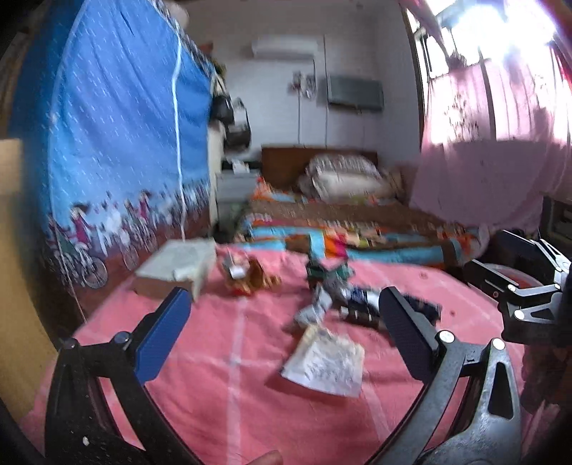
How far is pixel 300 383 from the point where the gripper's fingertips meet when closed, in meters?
0.083

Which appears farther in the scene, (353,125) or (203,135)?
(353,125)

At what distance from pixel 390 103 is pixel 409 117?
0.483 meters

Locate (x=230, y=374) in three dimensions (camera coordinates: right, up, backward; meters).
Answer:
(-0.043, -0.122, -0.151)

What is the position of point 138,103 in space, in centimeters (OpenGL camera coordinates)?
(-57.0, 49.5, -63.1)

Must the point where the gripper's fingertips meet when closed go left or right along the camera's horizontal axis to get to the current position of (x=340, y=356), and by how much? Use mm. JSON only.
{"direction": "right", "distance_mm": 51}

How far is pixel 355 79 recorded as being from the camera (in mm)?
2163

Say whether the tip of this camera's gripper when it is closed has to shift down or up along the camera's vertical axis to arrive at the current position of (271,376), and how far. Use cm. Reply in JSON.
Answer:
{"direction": "down", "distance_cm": 8.7}

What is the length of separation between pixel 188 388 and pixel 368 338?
6.79 inches

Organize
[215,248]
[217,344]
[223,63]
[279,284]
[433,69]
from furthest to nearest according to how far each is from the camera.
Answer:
[223,63]
[433,69]
[215,248]
[279,284]
[217,344]

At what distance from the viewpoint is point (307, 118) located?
2.391 m

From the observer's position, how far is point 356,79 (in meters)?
2.161

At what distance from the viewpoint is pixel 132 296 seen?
0.235m

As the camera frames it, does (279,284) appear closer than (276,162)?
Yes

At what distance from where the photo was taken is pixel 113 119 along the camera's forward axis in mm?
508

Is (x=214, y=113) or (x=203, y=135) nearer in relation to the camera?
(x=203, y=135)

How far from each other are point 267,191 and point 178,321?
1.998m

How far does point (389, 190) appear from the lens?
2022mm

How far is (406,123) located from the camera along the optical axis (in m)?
1.817

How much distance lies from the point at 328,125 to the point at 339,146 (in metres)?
0.293

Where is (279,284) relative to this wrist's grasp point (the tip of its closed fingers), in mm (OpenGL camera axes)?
(-2, -41, -157)

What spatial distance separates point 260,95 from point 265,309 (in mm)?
2673

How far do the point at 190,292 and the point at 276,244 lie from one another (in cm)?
39.7

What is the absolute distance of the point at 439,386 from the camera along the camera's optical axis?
3.8 cm

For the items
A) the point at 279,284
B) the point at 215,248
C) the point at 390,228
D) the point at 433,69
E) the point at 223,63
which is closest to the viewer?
the point at 279,284

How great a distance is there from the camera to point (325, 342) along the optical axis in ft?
0.563

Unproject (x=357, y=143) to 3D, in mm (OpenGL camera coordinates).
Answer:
(934, 1044, -2464)
